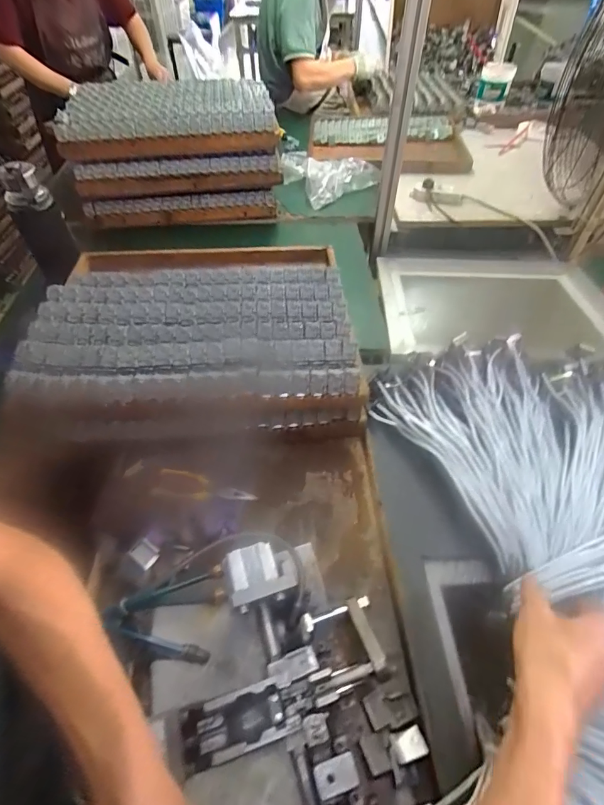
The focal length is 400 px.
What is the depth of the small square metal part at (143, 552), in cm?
51.8
